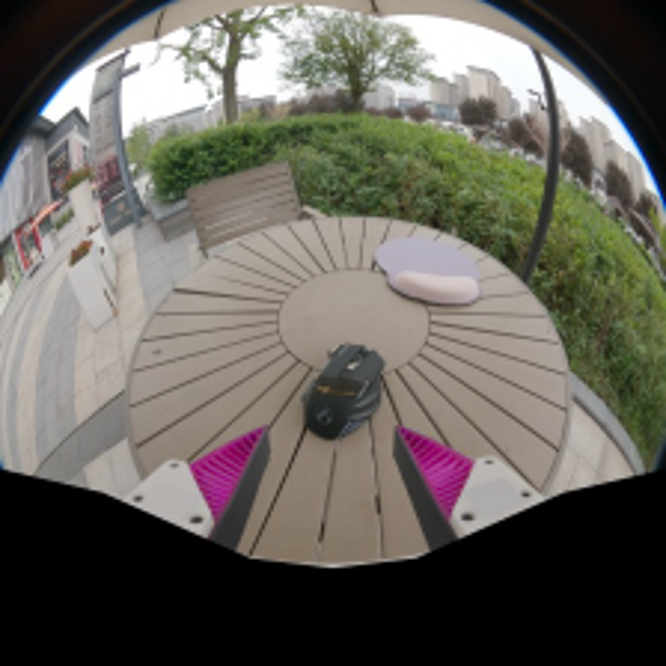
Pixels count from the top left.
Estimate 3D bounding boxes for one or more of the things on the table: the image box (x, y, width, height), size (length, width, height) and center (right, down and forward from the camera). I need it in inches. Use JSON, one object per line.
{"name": "black computer mouse", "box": [303, 345, 81, 95], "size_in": [4.7, 2.9, 1.5], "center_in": [0.7, 2.7, 11.8]}

